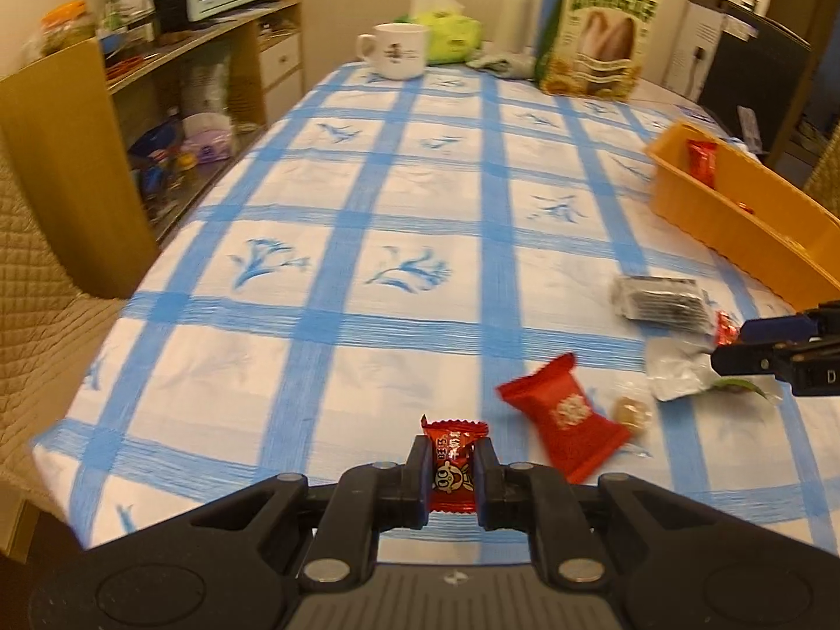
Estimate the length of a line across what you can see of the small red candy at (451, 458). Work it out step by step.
True span: about 3.1 cm
Edge pixels: (447, 512), (455, 419)
Span in the image = sqrt((455 - 447)^2 + (512 - 419)^2) = 93 px
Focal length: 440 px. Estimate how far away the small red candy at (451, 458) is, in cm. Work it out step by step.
Depth = focal length * true span / span in the image = 440 * 3.1 / 93 = 14.7 cm
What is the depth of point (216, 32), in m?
0.72
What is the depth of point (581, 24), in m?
0.51
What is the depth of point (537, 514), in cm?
7.8
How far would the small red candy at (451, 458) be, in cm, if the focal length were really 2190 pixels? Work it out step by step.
Depth = focal length * true span / span in the image = 2190 * 3.1 / 93 = 73.0 cm
